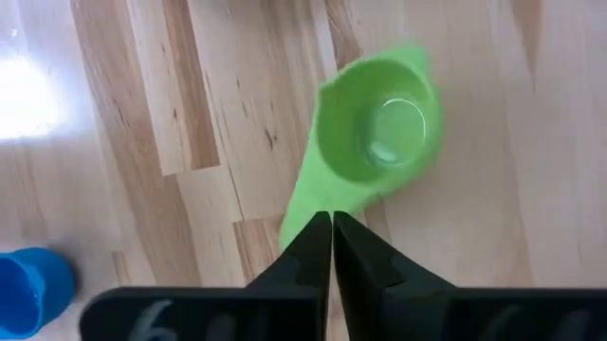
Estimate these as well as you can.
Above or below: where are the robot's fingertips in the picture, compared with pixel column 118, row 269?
Above.
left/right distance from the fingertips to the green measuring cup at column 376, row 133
Right 3.0 cm.
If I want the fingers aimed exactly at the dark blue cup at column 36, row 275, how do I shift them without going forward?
Left 18.8 cm and down 7.7 cm.
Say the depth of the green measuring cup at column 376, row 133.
17.5 cm.
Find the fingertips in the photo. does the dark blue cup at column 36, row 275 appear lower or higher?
Lower.
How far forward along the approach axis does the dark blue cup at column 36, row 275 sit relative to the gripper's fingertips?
6.9 cm.
